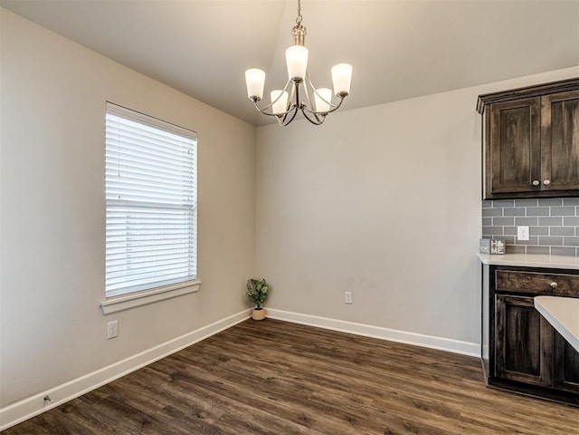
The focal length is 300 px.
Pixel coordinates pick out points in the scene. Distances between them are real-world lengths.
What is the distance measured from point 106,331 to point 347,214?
255 centimetres

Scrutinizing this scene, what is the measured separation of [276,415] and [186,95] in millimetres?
2928

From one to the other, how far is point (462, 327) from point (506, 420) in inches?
41.6

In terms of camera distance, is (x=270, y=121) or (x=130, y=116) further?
(x=270, y=121)

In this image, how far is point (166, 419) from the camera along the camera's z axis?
192 centimetres

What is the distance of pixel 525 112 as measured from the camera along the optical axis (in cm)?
235

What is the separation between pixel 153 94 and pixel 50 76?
803 millimetres

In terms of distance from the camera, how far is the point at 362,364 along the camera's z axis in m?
2.64

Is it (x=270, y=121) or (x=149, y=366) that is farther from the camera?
(x=270, y=121)

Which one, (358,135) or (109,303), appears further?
(358,135)

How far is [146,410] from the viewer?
2.01 m

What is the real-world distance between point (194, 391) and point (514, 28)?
353 cm

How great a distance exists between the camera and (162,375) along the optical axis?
2.46 m

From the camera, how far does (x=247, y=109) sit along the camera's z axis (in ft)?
11.4

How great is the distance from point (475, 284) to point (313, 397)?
1.84 metres

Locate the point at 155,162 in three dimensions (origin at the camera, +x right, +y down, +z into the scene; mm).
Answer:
(-1243, -507, 2781)

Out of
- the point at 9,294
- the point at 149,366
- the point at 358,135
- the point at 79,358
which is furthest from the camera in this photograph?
the point at 358,135

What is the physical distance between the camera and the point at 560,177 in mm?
2270

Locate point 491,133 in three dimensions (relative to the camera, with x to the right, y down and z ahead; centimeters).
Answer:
(166, -69, 246)

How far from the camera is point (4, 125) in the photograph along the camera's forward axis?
184 cm

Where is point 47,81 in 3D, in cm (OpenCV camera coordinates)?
(-165, -93, 204)

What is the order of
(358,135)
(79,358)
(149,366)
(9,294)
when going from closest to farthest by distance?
(9,294) < (79,358) < (149,366) < (358,135)

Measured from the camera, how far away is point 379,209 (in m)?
3.27
